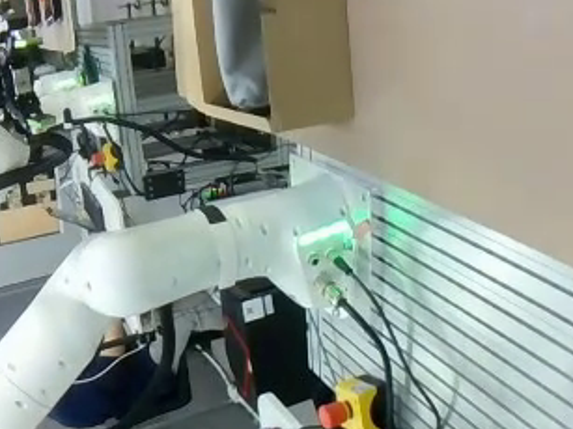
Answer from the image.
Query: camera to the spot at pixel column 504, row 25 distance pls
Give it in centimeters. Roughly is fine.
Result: Around 43 cm.
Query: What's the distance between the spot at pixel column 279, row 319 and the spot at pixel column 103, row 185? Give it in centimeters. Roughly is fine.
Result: Estimated: 92 cm.
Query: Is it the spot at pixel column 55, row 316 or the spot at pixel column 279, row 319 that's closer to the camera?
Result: The closer one is the spot at pixel column 55, row 316.
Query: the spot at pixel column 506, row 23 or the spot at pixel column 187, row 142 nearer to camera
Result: The spot at pixel column 506, row 23, I think.
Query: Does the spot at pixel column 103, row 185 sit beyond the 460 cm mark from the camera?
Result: Nope
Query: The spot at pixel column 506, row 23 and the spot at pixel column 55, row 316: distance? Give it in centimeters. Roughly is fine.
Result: Best guess: 65 cm.
